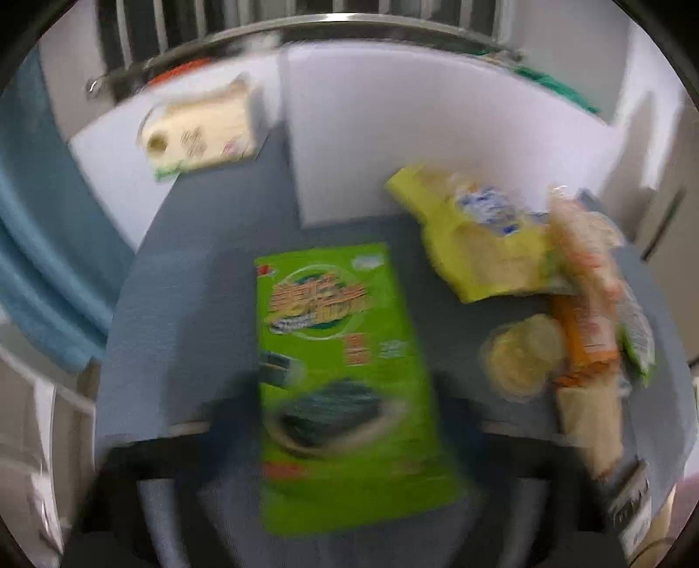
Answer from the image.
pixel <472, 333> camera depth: 13.6 cm
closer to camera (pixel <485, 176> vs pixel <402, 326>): pixel <402, 326>
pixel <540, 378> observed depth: 10.9 cm
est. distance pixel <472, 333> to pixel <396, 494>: 9.2 cm
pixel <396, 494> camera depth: 8.8 cm
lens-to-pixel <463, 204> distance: 12.4 cm
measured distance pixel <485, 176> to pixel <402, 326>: 13.5 cm
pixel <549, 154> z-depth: 14.5 cm
